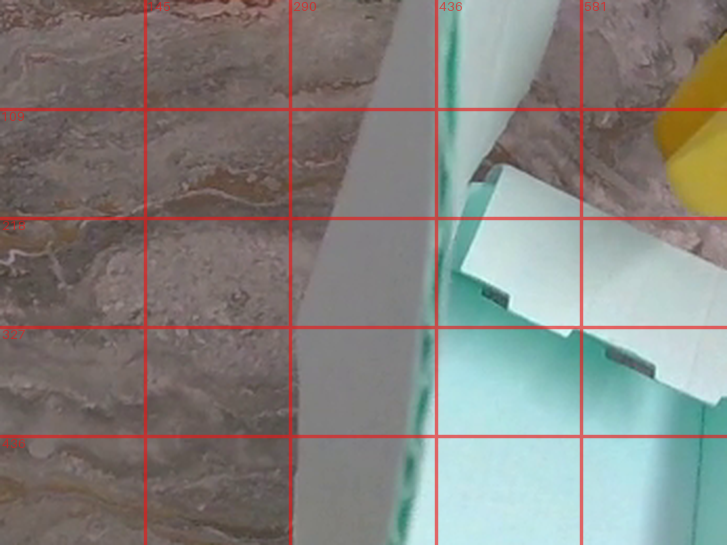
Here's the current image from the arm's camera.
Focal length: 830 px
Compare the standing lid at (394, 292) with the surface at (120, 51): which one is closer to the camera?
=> The standing lid at (394, 292)
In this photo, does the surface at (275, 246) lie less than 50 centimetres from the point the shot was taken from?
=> Yes
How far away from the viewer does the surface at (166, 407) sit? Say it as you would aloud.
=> Twenty-two centimetres
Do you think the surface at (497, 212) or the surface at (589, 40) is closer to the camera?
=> The surface at (497, 212)
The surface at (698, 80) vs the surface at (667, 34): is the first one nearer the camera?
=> Yes
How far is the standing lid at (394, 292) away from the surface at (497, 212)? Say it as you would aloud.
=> Eighteen centimetres
